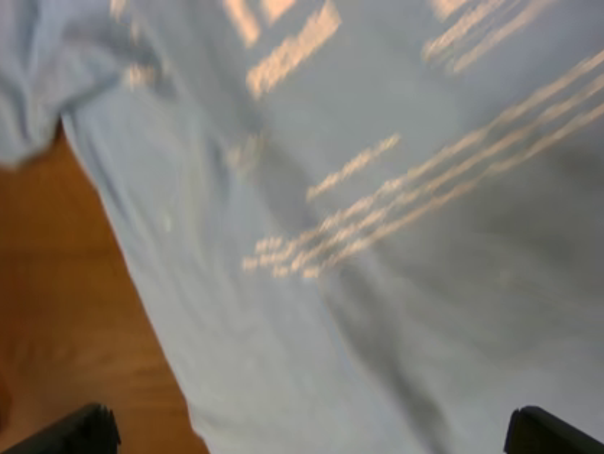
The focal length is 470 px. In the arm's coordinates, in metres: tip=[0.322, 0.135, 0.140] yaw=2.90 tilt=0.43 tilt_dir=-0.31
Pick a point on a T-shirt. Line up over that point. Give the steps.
T-shirt: at (438, 193)
Where the gripper would land: (446, 220)
Error right in the image ≈ -0.004 m
Error up in the image ≈ 0.012 m
Image right, in the arm's axes = (cos(yaw), sin(yaw)) = (cos(2.90), sin(2.90)) = (-0.971, 0.239)
Image up, in the arm's axes = (-sin(yaw), cos(yaw)) = (-0.239, -0.971)
Move = error right × image right + error up × image up = -0.004 × (-0.971, 0.239) + 0.012 × (-0.239, -0.971) = (0.001, -0.013) m
Target = tip + move = (0.322, 0.135) + (0.001, -0.013) = (0.323, 0.122) m
Distance to move = √(0.001² + (-0.013)²) = 0.013 m
Lined up before moving (within 0.02 m)? 0.013 < 0.02, so yes
